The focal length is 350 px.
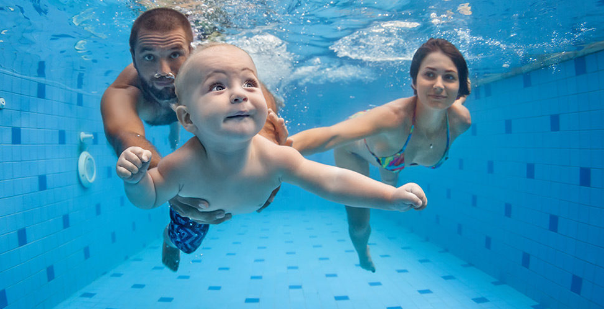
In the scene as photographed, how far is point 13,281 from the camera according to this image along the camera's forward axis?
5255 millimetres

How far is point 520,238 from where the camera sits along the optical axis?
705 cm

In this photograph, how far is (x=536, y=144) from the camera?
685 cm

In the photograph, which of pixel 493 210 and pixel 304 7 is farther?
pixel 493 210

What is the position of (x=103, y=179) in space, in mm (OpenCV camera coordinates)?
(-4927, 627, 8502)

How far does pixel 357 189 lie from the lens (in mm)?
1954

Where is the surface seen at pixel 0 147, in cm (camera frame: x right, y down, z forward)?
(-460, -12, 518)

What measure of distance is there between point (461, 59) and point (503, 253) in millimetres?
5521

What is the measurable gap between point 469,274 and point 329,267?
10.2 feet

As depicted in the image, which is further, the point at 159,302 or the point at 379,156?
the point at 159,302

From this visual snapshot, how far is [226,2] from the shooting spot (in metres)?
6.11

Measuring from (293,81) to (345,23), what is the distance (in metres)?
6.88

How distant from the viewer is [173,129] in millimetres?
6904

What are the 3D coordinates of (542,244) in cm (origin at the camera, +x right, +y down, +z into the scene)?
(441, 166, 649)

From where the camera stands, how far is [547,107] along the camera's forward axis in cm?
660

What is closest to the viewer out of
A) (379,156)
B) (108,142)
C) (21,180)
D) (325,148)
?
(108,142)

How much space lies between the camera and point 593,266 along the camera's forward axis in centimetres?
549

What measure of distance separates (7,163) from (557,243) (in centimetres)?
920

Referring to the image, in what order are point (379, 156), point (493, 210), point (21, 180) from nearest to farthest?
point (379, 156) < point (21, 180) < point (493, 210)

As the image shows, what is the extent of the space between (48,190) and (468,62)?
1029 cm

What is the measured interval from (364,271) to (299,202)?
9.25 meters

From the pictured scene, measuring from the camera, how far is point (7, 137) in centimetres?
532
